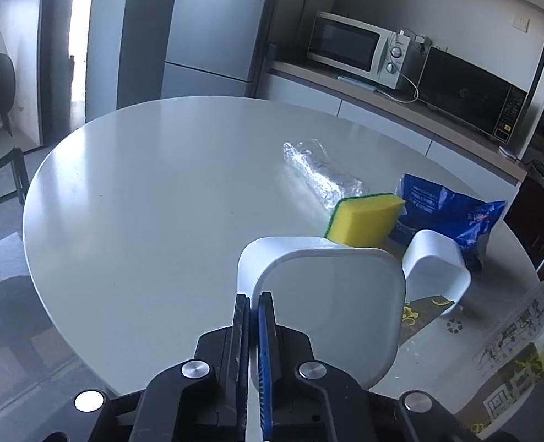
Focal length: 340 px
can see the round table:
Yes
